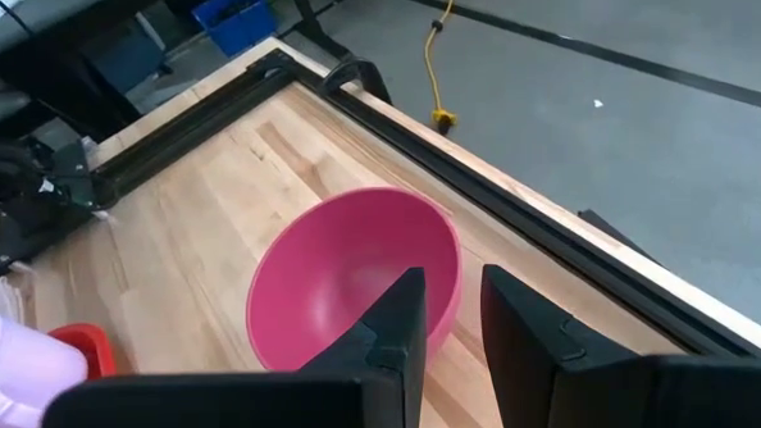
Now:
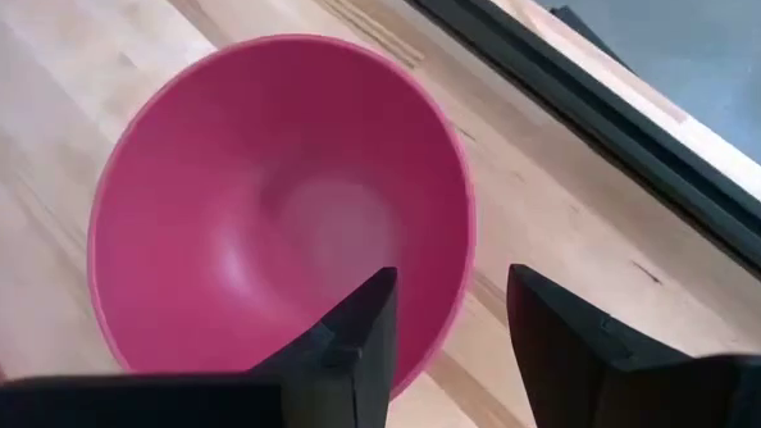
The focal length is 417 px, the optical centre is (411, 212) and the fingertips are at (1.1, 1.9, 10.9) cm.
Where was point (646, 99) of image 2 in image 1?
[598, 238]
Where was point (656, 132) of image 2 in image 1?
[598, 252]
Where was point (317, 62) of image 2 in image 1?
[386, 201]
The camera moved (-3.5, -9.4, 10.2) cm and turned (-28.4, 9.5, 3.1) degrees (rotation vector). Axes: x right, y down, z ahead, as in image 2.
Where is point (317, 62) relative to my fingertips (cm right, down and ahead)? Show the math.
Same point in image 1: (386, 201)
Lens distortion: small
With the camera's turn undone = (386, 201) rotated by (28.4, -9.5, -3.1) degrees = (297, -28)
Shift in y = -28 − 62 = -90 px
Pixels from centre = -28 − 212 = -240 px
Depth = (focal length × move down − pixels from centre × move ahead) / shift = (417 × (-9.4) − (-240) × 10.2) / (-90) = (-3919.8 − (-2448)) / (-90) = -1471.8 / (-90) = 16.4 cm
Right of the camera = (x − centre x) × depth / focal length = (317 − 411) × 16.4 / 417 = -3.7 cm
Down from the camera = (y − centre y) × depth / focal length = (62 − 212) × 16.4 / 417 = -5.9 cm
From the fingertips = (right, down, depth) − fingertips = (-3.7, -5.9, 16.4) − (1.1, 1.9, 10.9) = (-4.8, -7.8, 5.5) cm
Between the fingers? no
